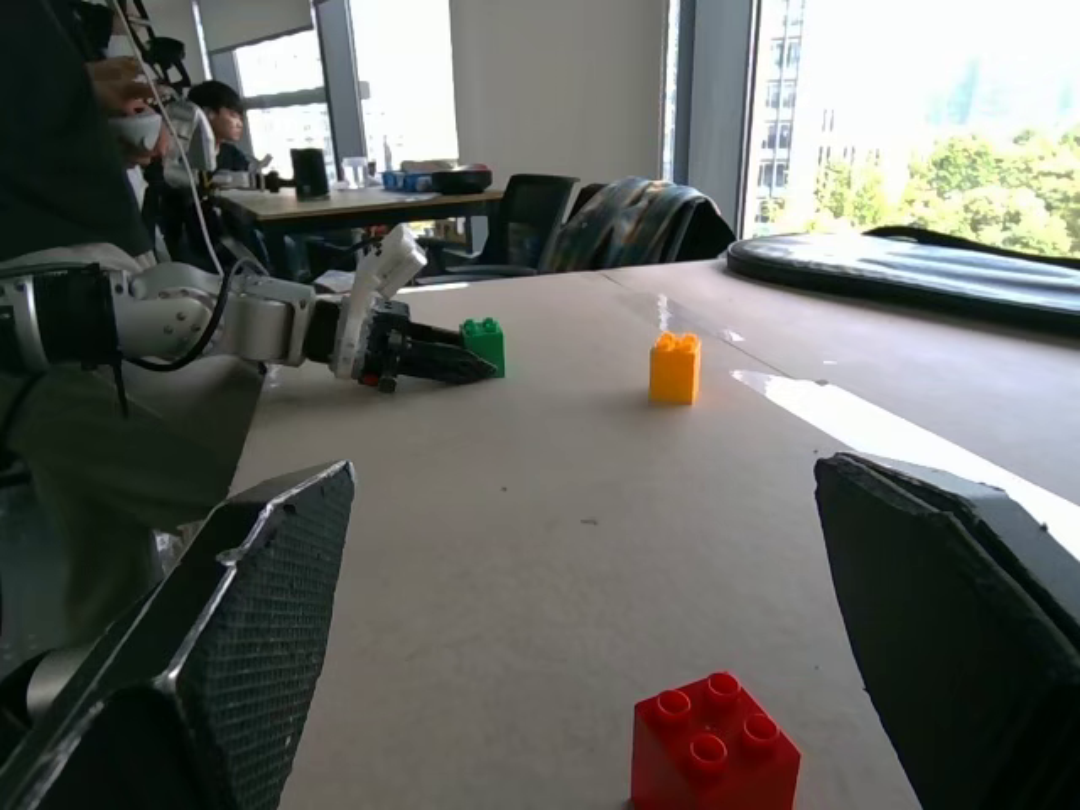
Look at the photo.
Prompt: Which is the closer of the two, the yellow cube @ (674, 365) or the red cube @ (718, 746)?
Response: The red cube.

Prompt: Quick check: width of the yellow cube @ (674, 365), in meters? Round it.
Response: About 0.03 m.

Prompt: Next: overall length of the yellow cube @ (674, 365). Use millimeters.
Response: About 48 mm.

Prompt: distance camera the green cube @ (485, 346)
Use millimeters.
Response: About 504 mm.

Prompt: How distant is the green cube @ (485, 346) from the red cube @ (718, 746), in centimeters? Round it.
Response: About 37 cm.

